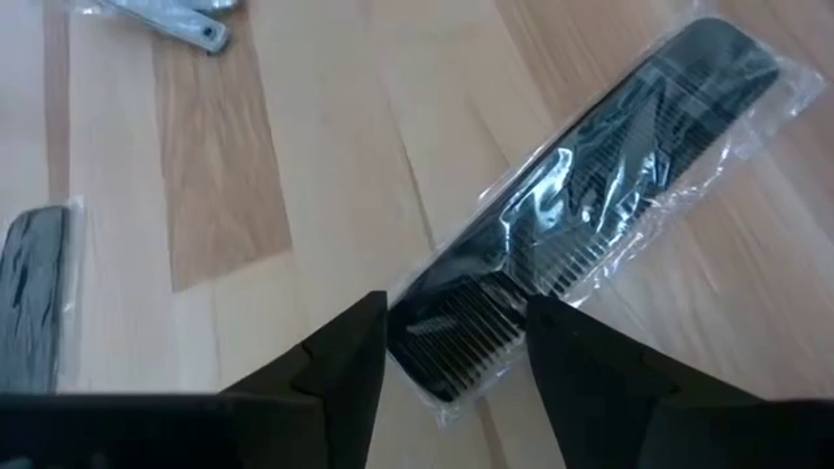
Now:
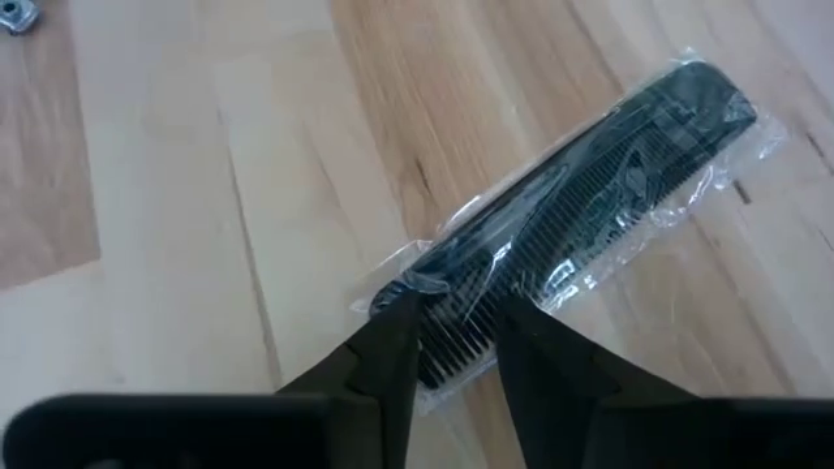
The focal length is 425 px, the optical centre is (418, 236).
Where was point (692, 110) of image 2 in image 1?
moved
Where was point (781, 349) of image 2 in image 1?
out of view
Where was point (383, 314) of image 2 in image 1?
on the gripper
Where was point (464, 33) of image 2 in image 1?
out of view
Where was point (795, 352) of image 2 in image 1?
out of view
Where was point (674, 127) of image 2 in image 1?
moved
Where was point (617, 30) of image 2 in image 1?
out of view
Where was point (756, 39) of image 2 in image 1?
out of view
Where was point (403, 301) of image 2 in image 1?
on the gripper
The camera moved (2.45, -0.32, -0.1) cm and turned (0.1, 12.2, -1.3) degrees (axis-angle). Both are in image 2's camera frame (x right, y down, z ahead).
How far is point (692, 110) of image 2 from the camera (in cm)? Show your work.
Match in image 1: it moved, so can't triangulate
Estimated depth ~ 11.4 cm
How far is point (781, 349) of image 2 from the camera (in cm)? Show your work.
Match in image 1: out of view, so can't triangulate
Estimated depth ~ 10.3 cm
